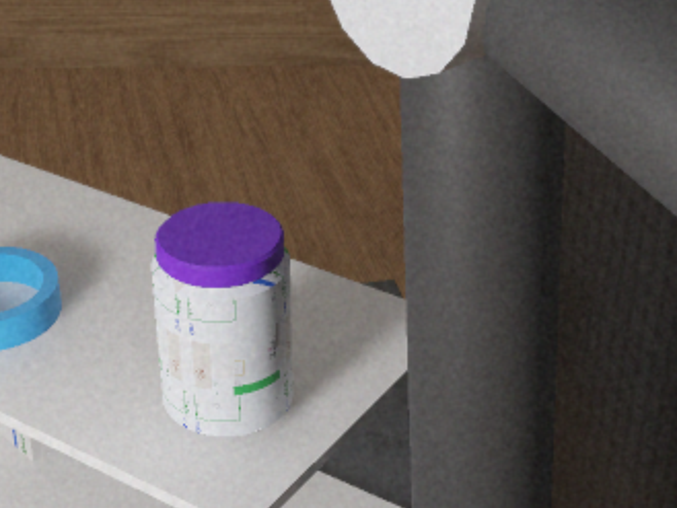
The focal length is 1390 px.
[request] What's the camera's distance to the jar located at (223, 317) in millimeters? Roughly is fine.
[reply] 802mm
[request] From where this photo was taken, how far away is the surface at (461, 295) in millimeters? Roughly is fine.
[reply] 658mm
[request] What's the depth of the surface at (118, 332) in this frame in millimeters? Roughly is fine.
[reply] 952mm
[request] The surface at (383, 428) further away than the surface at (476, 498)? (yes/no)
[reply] yes
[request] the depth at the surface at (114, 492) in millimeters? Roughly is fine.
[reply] 1103mm
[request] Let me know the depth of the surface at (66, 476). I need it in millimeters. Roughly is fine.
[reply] 1119mm
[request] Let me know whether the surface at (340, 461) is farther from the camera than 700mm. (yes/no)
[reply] yes
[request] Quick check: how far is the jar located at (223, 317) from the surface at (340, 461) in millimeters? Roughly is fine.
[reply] 379mm
